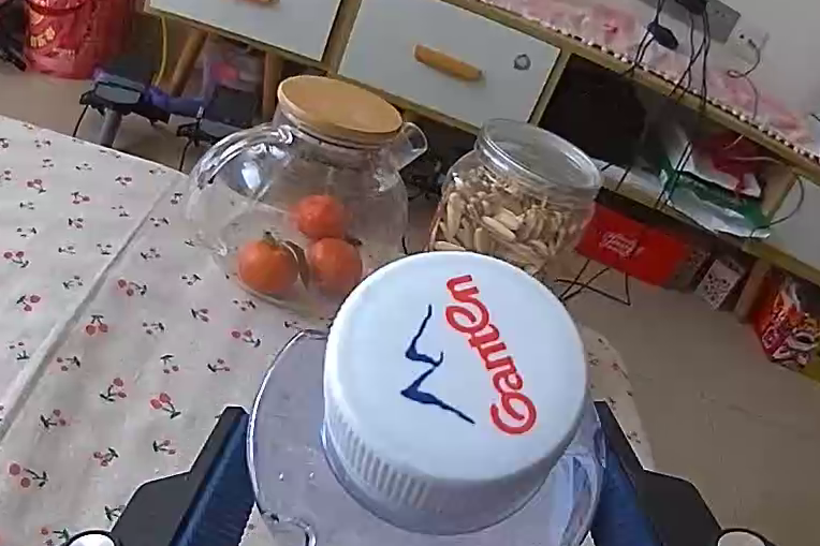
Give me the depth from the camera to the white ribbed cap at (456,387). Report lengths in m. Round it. The z-distance from the camera to the white ribbed cap at (456,387) is 0.08 m.
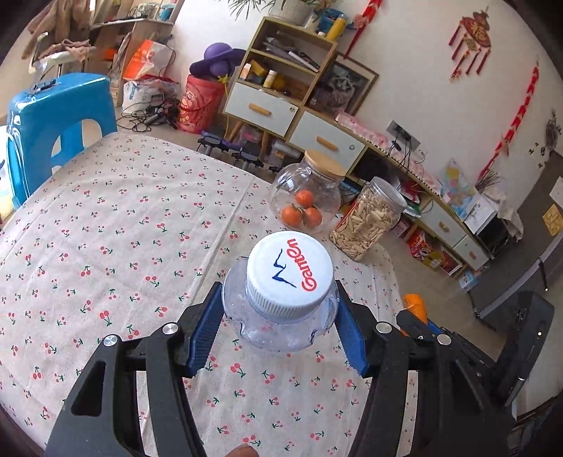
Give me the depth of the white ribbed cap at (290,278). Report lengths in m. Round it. The z-distance from the camera to the white ribbed cap at (290,278) is 0.08 m.
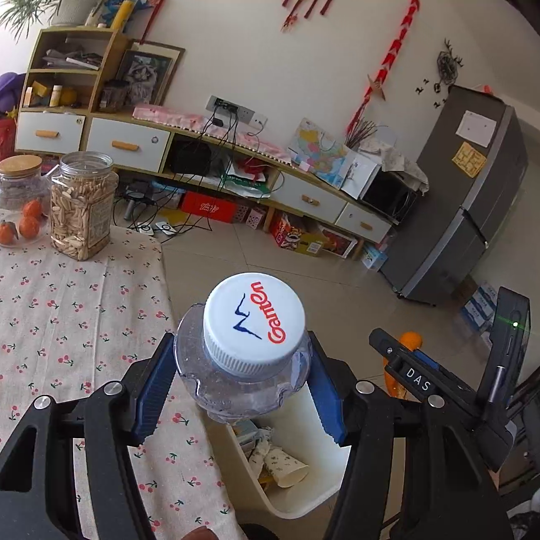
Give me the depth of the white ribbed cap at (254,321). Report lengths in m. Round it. The z-distance from the camera to the white ribbed cap at (254,321) is 0.09 m.
